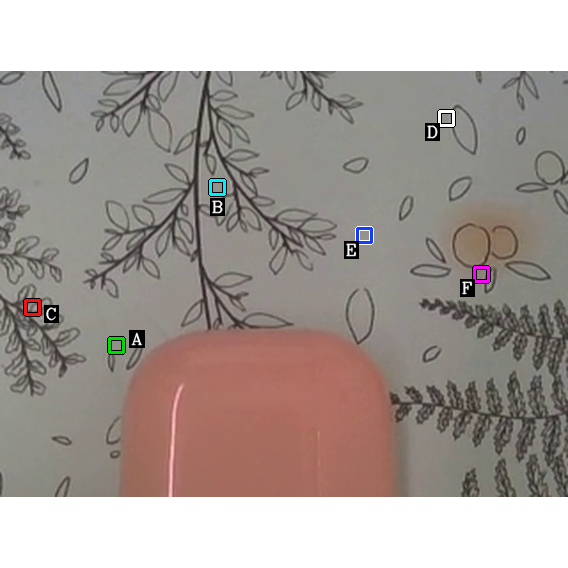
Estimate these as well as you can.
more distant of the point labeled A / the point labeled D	The point labeled D
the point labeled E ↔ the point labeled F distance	2.4 cm
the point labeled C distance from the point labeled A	1.7 cm
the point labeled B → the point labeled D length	5.0 cm
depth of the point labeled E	13.9 cm
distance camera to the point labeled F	14.0 cm
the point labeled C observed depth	12.7 cm
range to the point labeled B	13.8 cm
